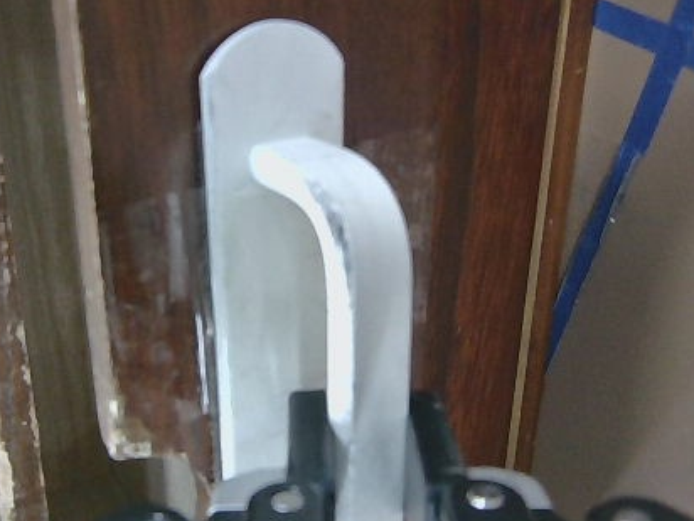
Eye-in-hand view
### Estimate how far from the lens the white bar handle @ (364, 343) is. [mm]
approx. 131 mm

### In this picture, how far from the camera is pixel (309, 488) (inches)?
approx. 4.5 in

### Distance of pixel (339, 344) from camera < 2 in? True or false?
false

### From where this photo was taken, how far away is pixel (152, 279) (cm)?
approx. 14.1 cm

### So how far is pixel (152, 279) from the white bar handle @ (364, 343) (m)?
approx. 0.041 m

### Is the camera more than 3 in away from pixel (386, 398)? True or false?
true

